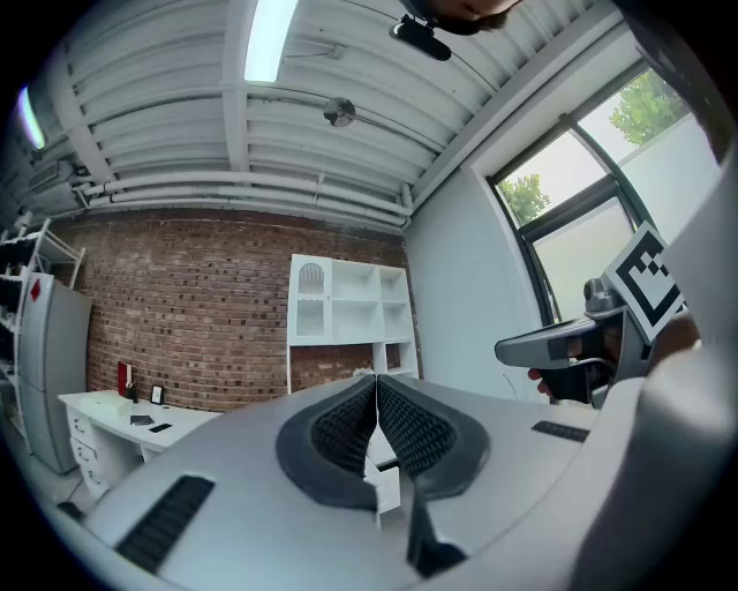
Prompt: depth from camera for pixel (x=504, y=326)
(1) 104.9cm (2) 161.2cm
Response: 1

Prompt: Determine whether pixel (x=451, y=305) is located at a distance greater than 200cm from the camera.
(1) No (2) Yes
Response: 1

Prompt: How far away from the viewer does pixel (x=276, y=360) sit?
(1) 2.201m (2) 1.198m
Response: 2

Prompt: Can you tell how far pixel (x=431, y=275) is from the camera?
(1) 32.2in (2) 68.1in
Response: 2

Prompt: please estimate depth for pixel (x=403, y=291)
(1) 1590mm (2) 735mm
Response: 1

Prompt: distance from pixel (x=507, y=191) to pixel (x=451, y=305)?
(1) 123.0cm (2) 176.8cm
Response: 1

